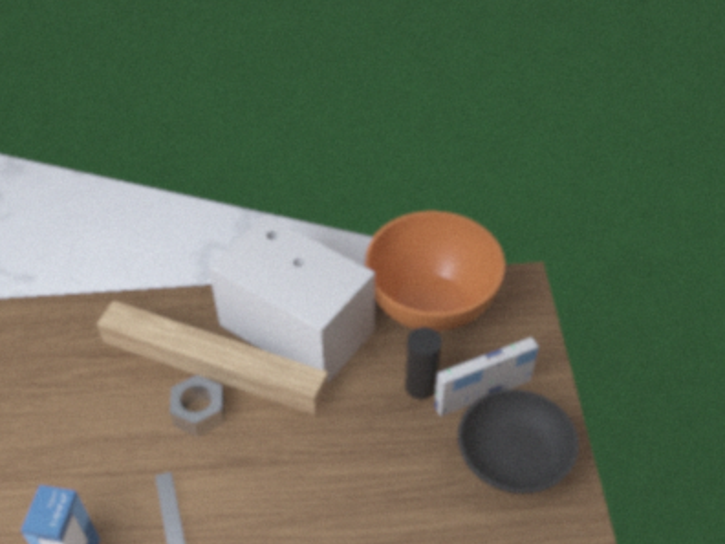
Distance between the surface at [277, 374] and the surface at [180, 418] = 8.0 centimetres
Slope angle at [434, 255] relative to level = 54 degrees
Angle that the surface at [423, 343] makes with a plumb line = 89 degrees
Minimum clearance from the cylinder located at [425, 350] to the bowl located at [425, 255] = 1.7 centimetres
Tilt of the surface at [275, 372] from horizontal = 1 degree
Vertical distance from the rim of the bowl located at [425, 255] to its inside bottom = 4.9 centimetres
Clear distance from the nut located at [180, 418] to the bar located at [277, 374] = 1.2 centimetres
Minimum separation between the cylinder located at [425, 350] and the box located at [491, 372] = 0.9 centimetres
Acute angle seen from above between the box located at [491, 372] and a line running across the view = 25 degrees
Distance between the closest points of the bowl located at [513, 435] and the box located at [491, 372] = 0.9 centimetres
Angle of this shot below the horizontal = 49 degrees
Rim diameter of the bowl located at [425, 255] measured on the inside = 10.4 centimetres
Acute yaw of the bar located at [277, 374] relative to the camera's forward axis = 68 degrees
